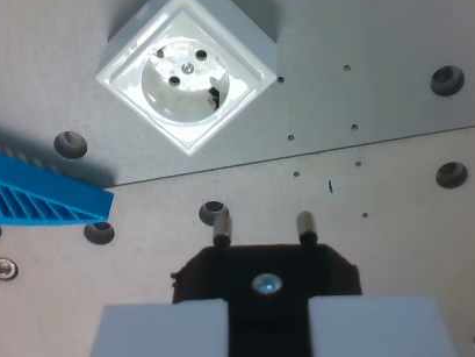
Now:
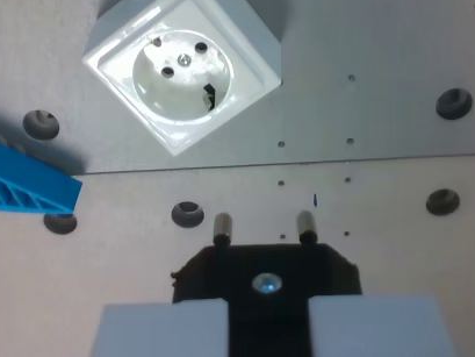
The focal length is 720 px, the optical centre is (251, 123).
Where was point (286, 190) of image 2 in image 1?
[301, 180]
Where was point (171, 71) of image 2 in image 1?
[177, 80]
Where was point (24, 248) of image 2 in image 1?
[70, 261]
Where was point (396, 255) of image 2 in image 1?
[415, 231]
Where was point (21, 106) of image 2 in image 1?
[51, 129]
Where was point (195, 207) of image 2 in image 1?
[220, 206]
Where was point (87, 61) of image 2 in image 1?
[101, 79]
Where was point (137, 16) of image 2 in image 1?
[139, 33]
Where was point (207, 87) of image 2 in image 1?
[211, 90]
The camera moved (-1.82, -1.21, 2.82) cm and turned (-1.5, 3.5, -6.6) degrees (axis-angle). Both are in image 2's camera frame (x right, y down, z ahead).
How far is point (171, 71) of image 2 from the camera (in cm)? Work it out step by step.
Same point in image 1: (177, 80)
Lens distortion: small
With the camera's turn undone = (177, 80) rotated by (1.5, -3.5, 6.6) degrees = (139, 50)
Disparity in x = 139 − 171 = -32 px
Pixels from centre = 139 − 251 = -112 px
Depth = (focal length × move right − pixels from centre × move ahead) ÷ disparity = (720 × (-1.82) − (-112) × 2.82) ÷ (-32) = (-1310.4 − (-315.84)) ÷ (-32) = -994.56 ÷ (-32) = 31.1 cm
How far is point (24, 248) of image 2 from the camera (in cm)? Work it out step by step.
Same point in image 1: (70, 261)
Lens distortion: small
With the camera's turn undone = (70, 261) rotated by (1.5, -3.5, 6.6) degrees = (10, 219)
Disparity in y = 219 − 248 = -29 px
Pixels from centre = 219 − 123 = 96 px
Depth = (focal length × move down − pixels from centre × move ahead) ÷ disparity = (720 × (-1.21) − 96 × 2.82) ÷ (-29) = (-871.2 − 270.72) ÷ (-29) = -1141.92 ÷ (-29) = 39.4 cm
